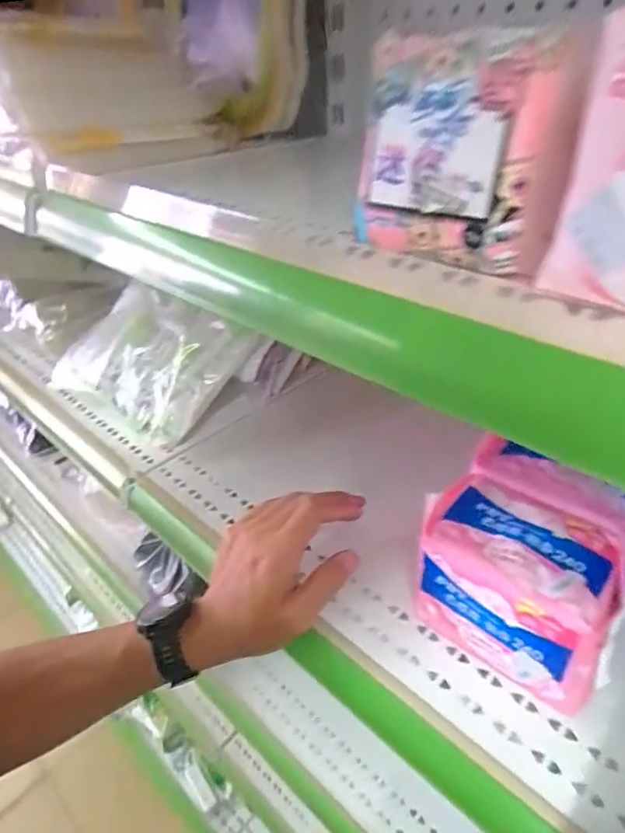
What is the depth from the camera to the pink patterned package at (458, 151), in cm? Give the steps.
Edges: (474, 29), (475, 270)
Real size across the line of sight ~ 9.2 cm
Size in pixels = sqrt((475 - 474)**2 + (270 - 29)**2) = 241 px
Focal length ~ 520 px
Distance from the camera = focal length * real size / size in pixels = 520 * 9.2 / 241 = 19.9 cm
